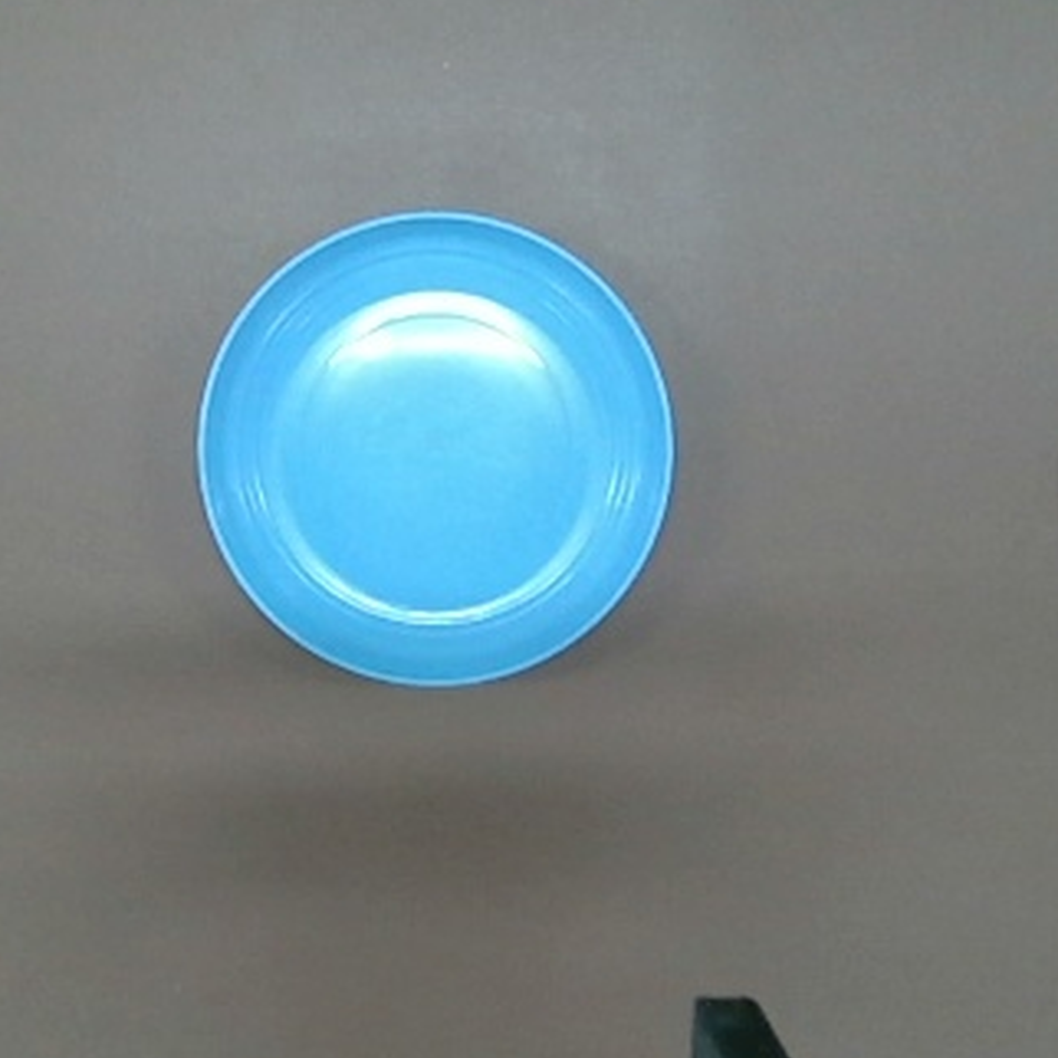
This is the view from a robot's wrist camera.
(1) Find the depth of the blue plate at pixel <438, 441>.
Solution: 54.5 centimeters
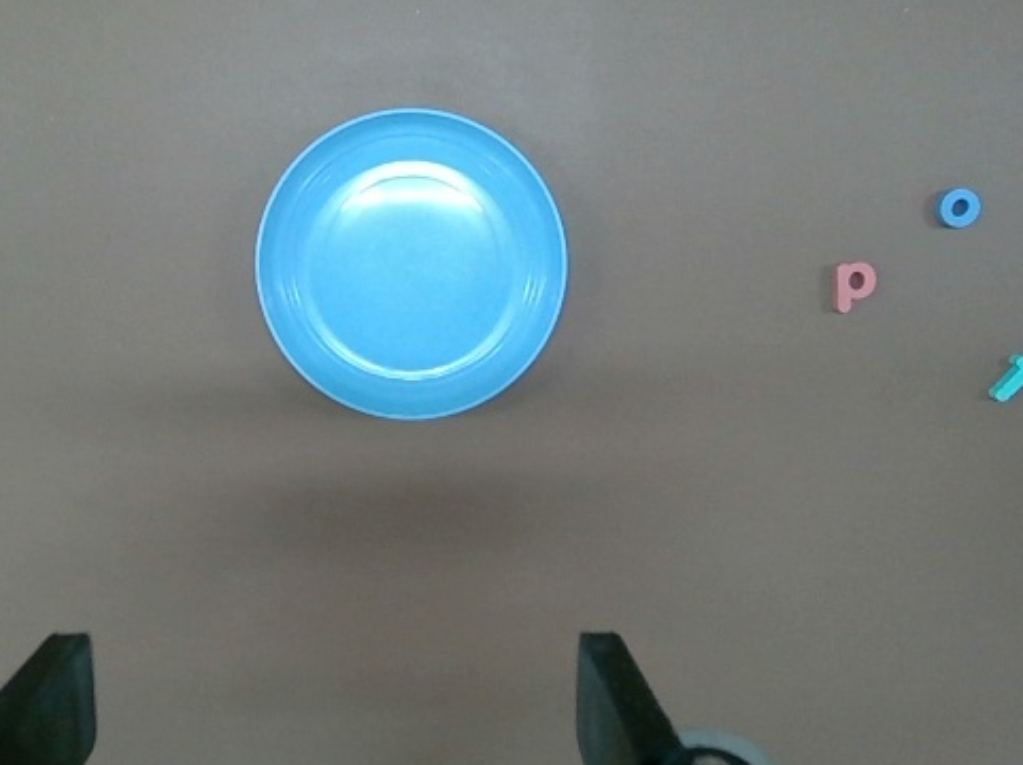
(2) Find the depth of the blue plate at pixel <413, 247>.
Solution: 53.7 centimeters
